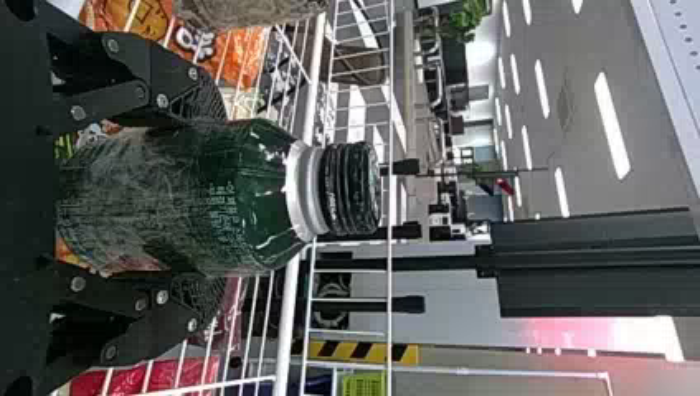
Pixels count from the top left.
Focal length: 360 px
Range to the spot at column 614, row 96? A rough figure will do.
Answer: About 12 ft from the camera.
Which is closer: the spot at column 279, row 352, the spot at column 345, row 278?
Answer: The spot at column 279, row 352 is nearer.
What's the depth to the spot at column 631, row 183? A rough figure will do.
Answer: That's 11 ft.
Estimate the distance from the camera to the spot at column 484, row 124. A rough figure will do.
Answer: It's roughly 30 ft from the lens.
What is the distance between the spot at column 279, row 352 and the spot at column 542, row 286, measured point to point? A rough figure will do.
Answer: My estimate is 4 ft.
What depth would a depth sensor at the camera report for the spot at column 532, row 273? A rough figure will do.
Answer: Estimated at 4 ft.
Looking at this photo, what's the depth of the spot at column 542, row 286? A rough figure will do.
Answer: Depth: 4 ft.
